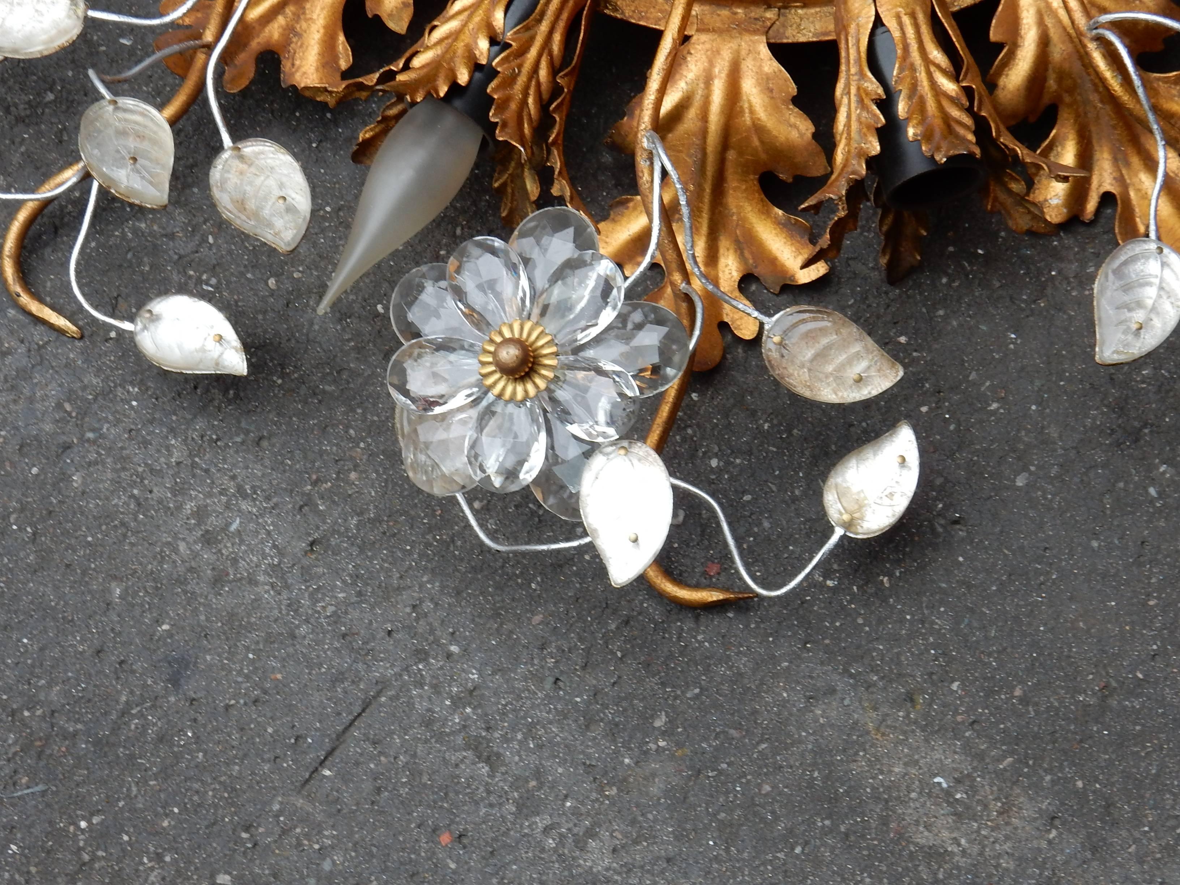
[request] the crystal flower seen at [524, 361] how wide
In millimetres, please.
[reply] around 96 millimeters
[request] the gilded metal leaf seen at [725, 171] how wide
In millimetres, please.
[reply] around 80 millimeters
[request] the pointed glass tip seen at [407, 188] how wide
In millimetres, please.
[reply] around 29 millimeters
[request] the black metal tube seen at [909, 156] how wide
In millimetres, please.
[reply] around 33 millimeters
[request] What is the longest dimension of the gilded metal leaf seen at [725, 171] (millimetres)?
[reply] around 126 millimeters
